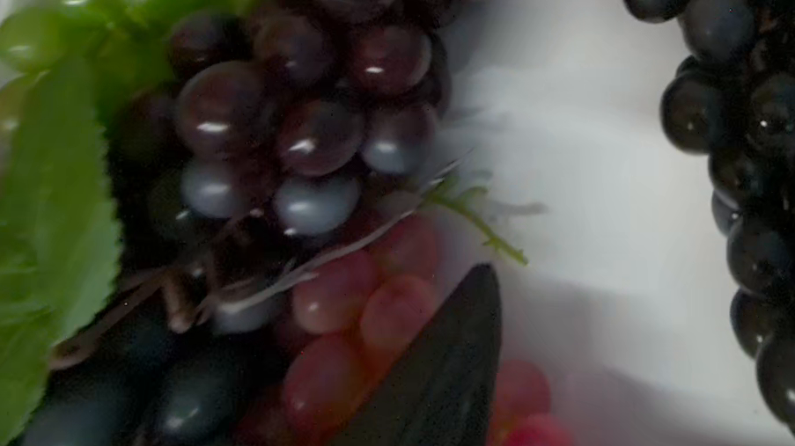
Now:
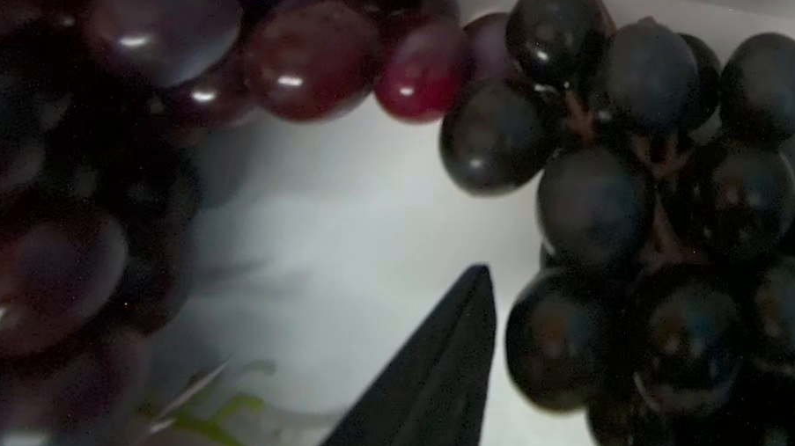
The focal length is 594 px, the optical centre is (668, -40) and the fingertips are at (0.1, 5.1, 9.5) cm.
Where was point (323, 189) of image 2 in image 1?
[517, 62]
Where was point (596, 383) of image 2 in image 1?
[716, 140]
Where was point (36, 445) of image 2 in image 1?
[391, 150]
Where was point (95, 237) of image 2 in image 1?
[419, 38]
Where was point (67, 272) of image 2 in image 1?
[409, 52]
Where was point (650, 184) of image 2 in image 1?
[756, 16]
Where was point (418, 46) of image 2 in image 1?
out of view
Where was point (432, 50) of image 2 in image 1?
out of view
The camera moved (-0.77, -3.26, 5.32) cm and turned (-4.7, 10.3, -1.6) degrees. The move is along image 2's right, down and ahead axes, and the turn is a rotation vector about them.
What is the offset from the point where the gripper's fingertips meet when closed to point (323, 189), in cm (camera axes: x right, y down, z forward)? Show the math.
In image 1: (517, 62)
Lens distortion: small
With the camera's turn undone = (517, 62) rotated by (4.7, -10.3, 1.6) degrees = (397, 11)
Parallax in y = 11 - 189 = -178 px
Pixels from centre = 11 - (-40) = 51 px
Depth = (focal length * move down - pixels from centre * move ahead) / parallax = (594 * (-3.26) - 51 * 5.32) / (-178) = (-1936.44 - 271.32) / (-178) = -2207.76 / (-178) = 12.4 cm
Right of the camera ~ -7.2 cm
Down from the camera ~ 4.5 cm
Offset = (right, down, depth) - fingertips = (-7.2, 4.5, 12.4) - (0.1, 5.1, 9.5) = (-7.3, -0.6, 2.9) cm
Would the fingertips close on that exact spot? no
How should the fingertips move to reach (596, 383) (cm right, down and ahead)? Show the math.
In image 1: (716, 140)
Lens distortion: small
With the camera's turn undone = (716, 140) rotated by (4.7, -10.3, 1.6) degrees = (605, 88)
Parallax in y = 88 - 383 = -295 px
Pixels from centre = 88 - (-40) = 128 px
Depth = (focal length * move down - pixels from centre * move ahead) / parallax = (594 * (-3.26) - 128 * 5.32) / (-295) = (-1936.44 - 680.96) / (-295) = -2617.4 / (-295) = 8.9 cm
Right of the camera ~ -1.1 cm
Down from the camera ~ 5.9 cm
Offset = (right, down, depth) - fingertips = (-1.1, 5.9, 8.9) - (0.1, 5.1, 9.5) = (-1.2, 0.8, -0.6) cm
Would the fingertips close on that exact spot? yes
